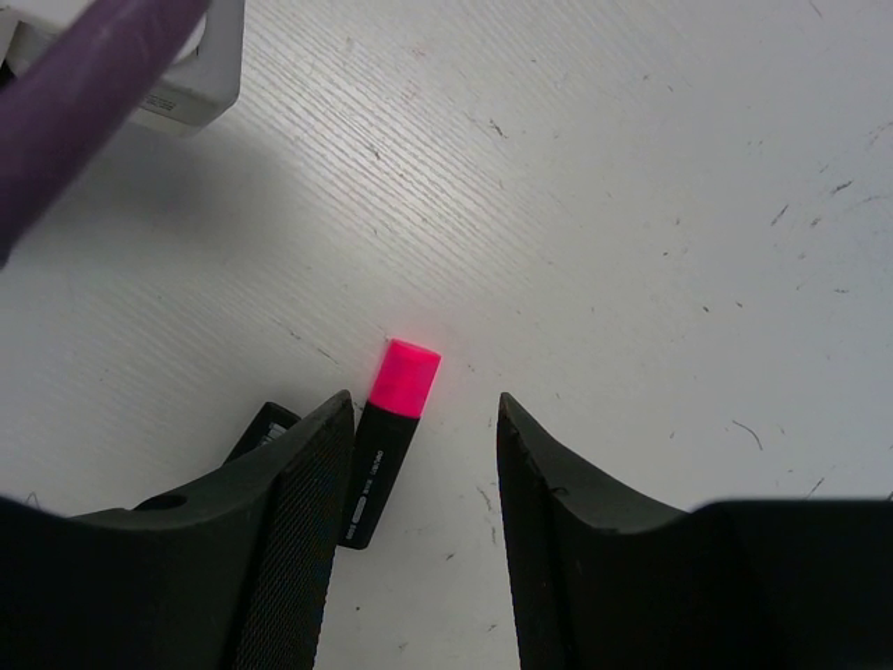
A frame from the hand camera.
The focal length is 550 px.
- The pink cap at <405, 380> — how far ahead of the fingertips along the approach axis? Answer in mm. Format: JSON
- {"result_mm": 70}
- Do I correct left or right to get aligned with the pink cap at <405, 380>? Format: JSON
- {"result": "left"}
